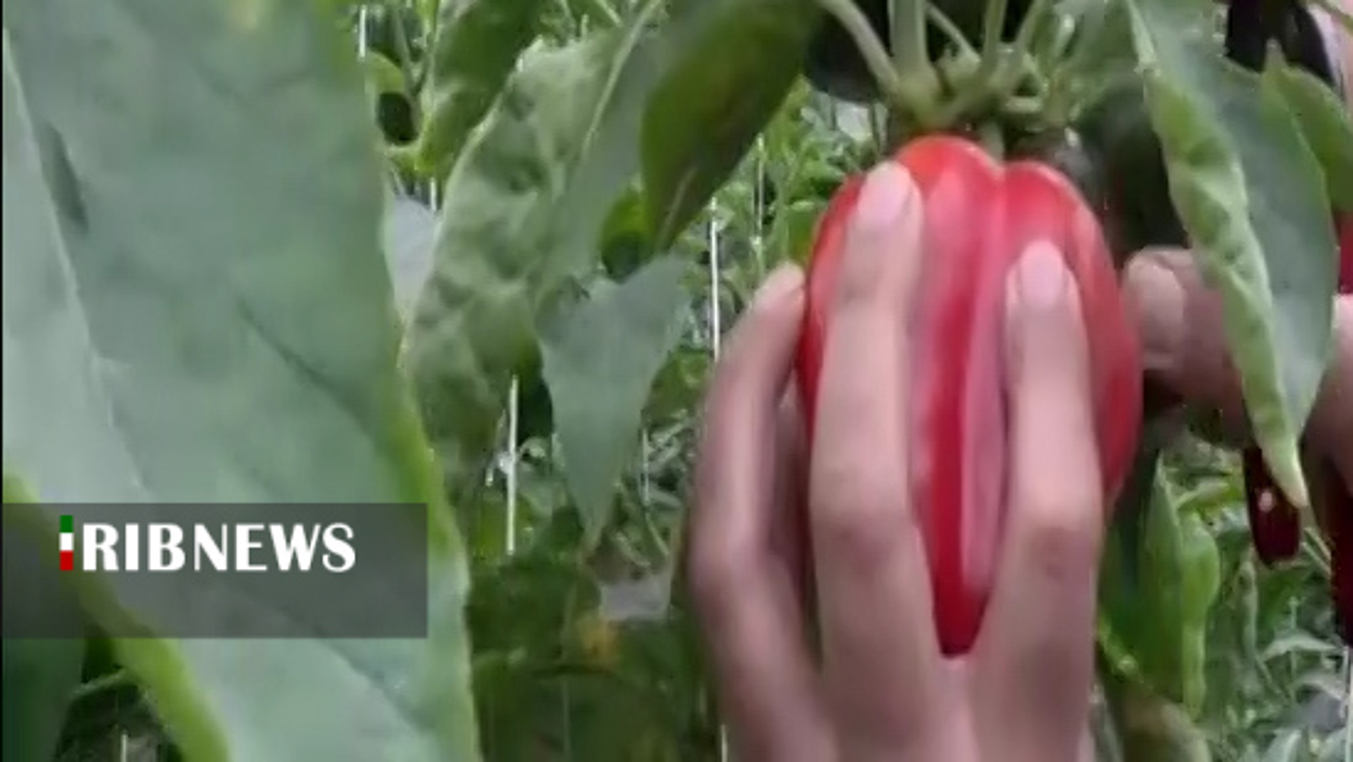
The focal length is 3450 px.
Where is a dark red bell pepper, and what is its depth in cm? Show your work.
Position in the image: (974, 348)
Edges: (964, 649), (984, 151)
Span in the image = sqrt((984 - 964)**2 + (649 - 151)**2) = 498 px
True span ~ 8.1 cm
Depth = focal length * true span / span in the image = 3450 * 8.1 / 498 = 56.1 cm
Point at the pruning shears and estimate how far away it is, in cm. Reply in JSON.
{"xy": [1314, 57], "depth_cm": 63.4}
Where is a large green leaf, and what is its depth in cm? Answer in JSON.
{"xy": [1201, 92], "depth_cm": 55.9}
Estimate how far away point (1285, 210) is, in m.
0.56
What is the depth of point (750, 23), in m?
0.60
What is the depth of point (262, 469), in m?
0.42
